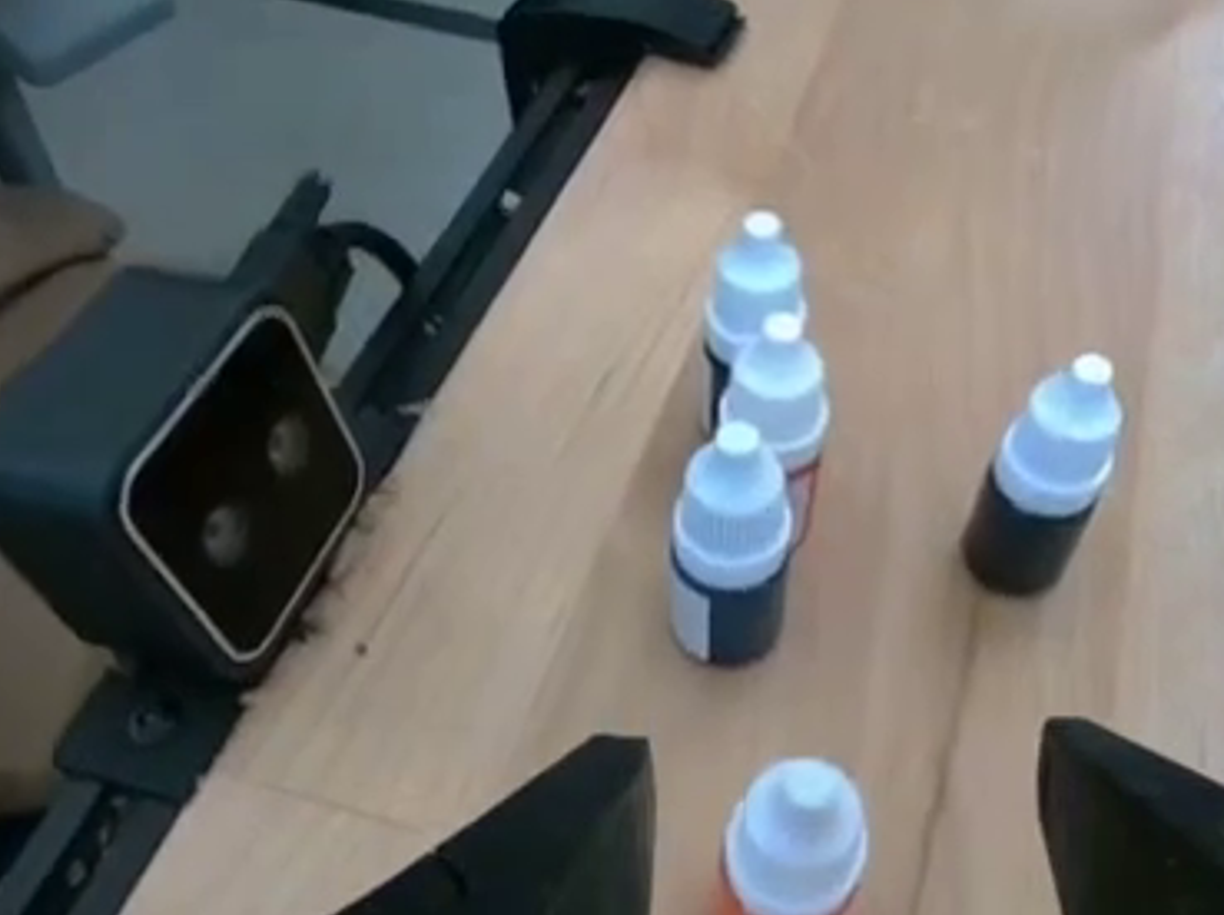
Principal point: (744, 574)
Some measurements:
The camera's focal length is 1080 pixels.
Q1. Write the position of the small white-capped food colouring bottle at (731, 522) relative to the camera as x, y, z, in cm, using the axes x right, y down, z forward.
A1. (-0.2, -0.8, 15.4)

